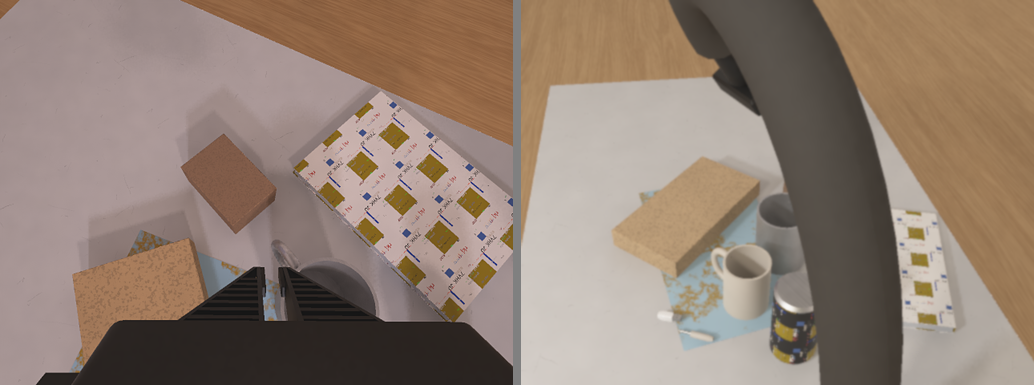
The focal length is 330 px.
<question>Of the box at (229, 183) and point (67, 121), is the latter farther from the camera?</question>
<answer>Yes.</answer>
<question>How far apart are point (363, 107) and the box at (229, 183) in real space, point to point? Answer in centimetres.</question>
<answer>About 21.3 centimetres.</answer>
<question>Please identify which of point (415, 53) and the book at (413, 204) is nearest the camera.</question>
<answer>The book at (413, 204).</answer>
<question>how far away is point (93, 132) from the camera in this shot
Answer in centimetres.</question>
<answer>About 44.4 centimetres.</answer>
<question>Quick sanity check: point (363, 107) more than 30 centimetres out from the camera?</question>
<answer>Yes.</answer>
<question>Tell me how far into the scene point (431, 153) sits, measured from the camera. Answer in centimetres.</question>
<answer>About 41.5 centimetres.</answer>
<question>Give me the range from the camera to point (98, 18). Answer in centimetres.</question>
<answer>About 50.7 centimetres.</answer>
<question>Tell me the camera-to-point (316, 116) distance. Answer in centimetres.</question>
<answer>About 45.1 centimetres.</answer>
